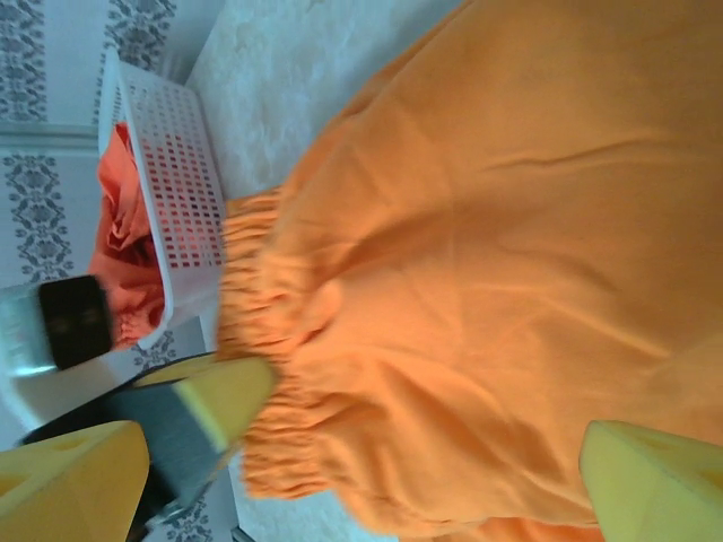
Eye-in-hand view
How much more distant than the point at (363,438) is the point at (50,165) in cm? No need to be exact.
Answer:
55
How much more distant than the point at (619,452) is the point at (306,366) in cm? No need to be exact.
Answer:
11
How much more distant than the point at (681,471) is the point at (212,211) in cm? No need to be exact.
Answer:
48
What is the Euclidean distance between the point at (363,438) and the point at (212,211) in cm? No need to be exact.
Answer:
44
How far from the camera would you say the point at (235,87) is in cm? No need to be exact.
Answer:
51
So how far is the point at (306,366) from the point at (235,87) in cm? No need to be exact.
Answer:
43
